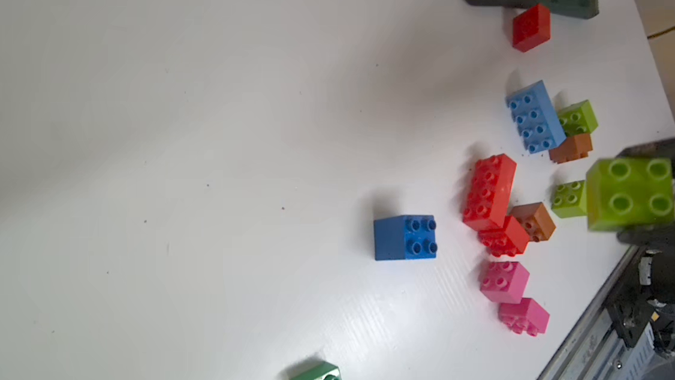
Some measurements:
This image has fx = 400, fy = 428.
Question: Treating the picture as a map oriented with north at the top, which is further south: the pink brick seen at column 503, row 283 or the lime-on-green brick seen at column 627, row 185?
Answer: the pink brick

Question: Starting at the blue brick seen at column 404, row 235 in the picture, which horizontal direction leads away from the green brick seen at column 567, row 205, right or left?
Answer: left

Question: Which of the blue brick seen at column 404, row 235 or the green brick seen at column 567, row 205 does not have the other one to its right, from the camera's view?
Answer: the green brick

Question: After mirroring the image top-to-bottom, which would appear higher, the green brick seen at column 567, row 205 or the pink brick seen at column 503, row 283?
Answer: the pink brick

